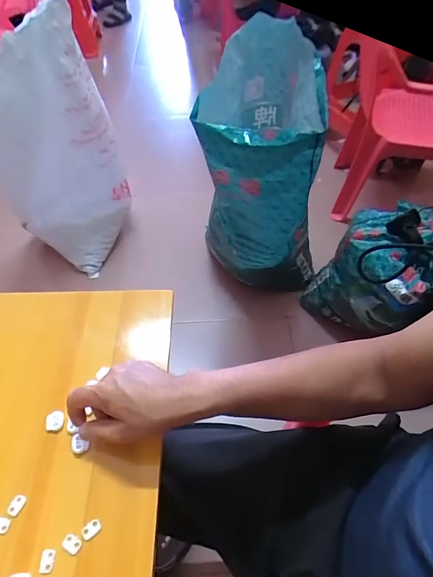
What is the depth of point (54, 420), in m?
0.457
